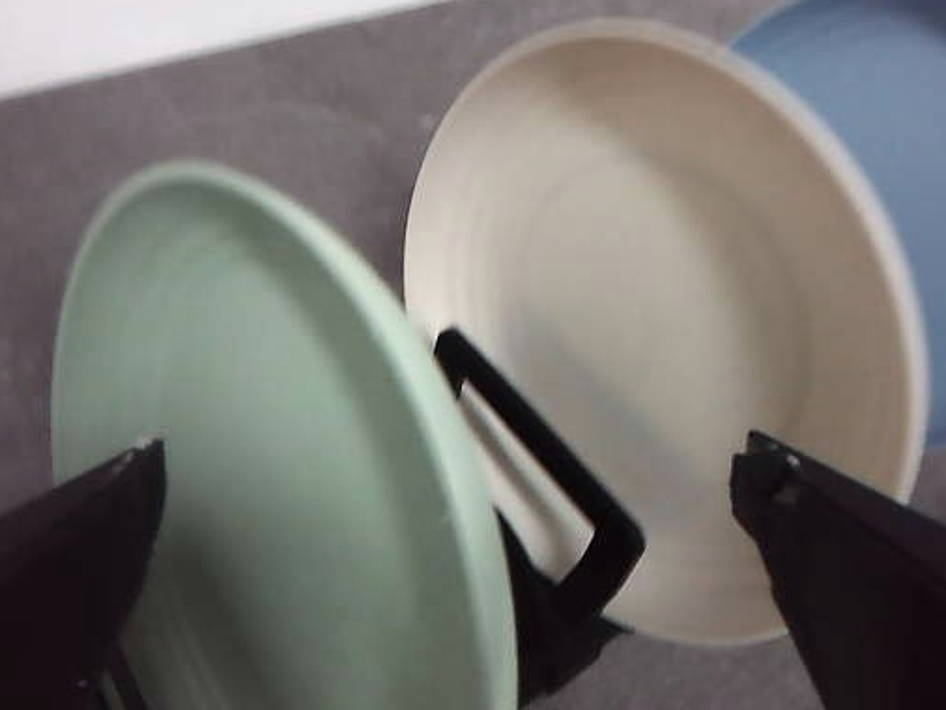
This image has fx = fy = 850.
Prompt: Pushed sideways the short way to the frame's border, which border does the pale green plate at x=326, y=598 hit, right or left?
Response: Left.

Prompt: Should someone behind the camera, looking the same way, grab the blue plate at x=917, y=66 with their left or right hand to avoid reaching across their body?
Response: Right.

